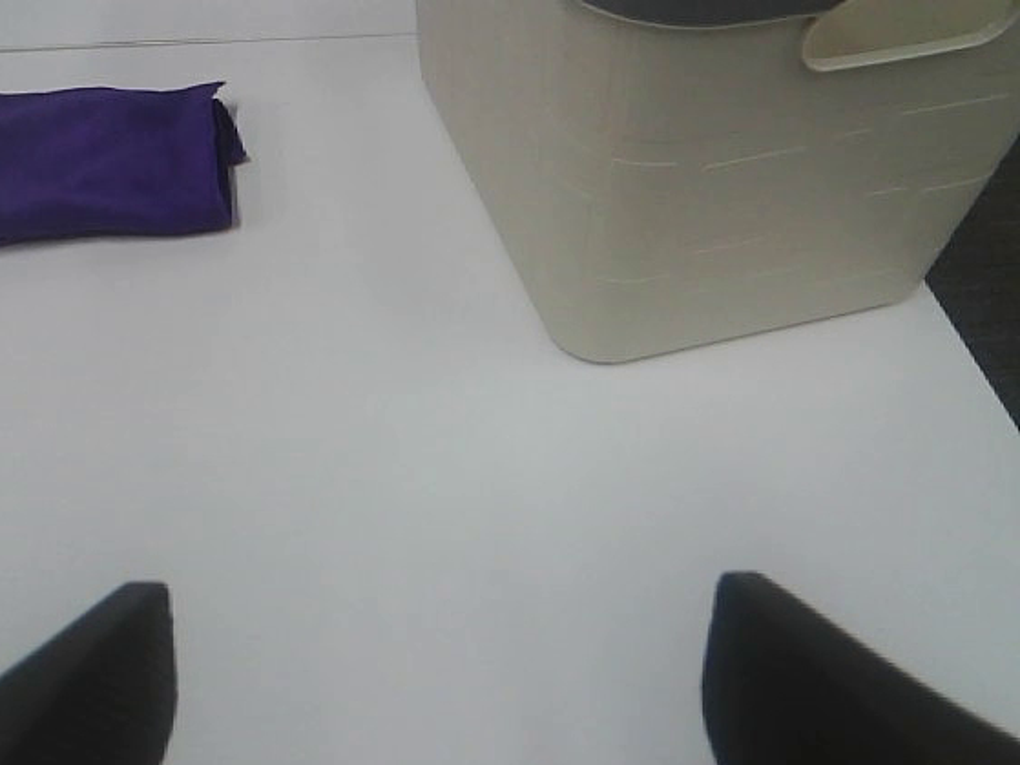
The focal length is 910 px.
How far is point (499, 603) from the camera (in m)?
0.38
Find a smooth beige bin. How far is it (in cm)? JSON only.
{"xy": [710, 183], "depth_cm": 37.0}
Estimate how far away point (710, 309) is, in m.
0.44
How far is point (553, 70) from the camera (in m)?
0.36
